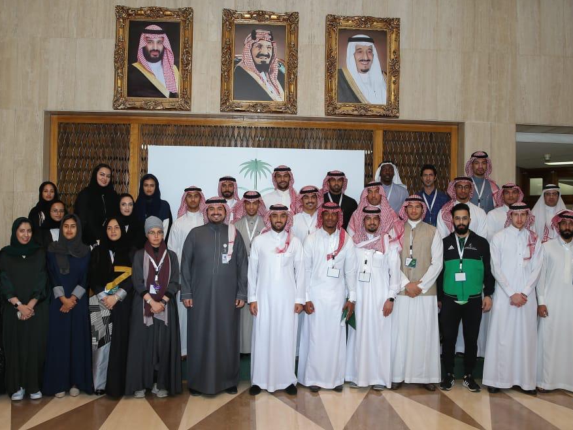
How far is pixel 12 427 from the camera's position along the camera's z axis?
12.2 ft

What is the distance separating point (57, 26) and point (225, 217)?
10.8 ft

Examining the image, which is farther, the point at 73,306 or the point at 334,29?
the point at 334,29

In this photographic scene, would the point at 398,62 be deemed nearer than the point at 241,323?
No

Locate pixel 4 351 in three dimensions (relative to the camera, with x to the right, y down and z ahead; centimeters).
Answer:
(-224, 108, 424)

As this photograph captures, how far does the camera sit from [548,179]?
33.9 ft

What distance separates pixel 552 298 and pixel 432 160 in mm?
2411

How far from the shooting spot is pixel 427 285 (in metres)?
4.62

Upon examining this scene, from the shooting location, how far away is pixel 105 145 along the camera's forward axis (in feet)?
20.7

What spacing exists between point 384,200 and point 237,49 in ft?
8.99

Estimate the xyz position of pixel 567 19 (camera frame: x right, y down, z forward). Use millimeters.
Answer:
(3496, -2435, 6500)

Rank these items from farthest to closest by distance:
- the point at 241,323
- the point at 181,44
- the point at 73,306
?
the point at 181,44
the point at 241,323
the point at 73,306

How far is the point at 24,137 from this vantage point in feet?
20.0

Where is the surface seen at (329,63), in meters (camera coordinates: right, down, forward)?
(0.51, -1.80, 6.23)

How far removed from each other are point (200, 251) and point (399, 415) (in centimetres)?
206

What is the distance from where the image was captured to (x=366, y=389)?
4.62 m

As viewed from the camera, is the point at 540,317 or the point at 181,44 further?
the point at 181,44

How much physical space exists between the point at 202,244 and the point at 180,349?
884 mm

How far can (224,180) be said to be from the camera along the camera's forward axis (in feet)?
17.3

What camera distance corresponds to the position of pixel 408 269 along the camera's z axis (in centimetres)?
471

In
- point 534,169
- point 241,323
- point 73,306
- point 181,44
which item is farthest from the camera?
point 534,169

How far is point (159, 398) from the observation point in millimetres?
4321

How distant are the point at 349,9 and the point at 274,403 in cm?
455
